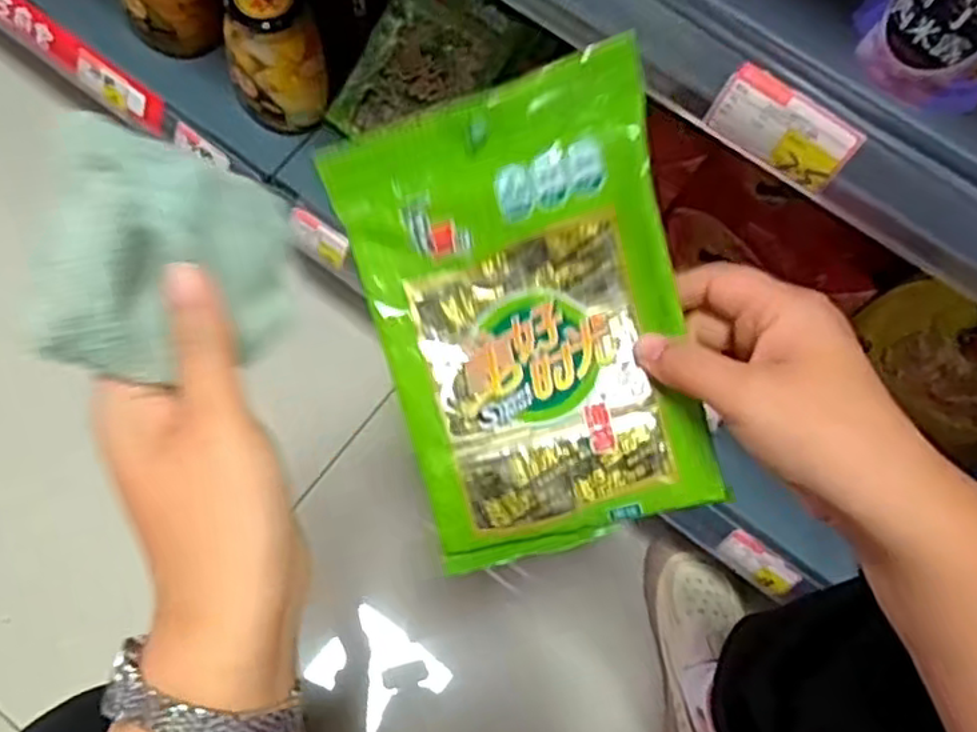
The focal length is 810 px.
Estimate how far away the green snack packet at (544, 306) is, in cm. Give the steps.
Edge pixels: (467, 98), (608, 532)
Physical span ≈ 21.0 cm
Span in the image = √((608 - 467)² + (532 - 98)²) = 456 px
Depth = focal length × physical span / span in the image = 810 × 21.0 / 456 = 37.3 cm
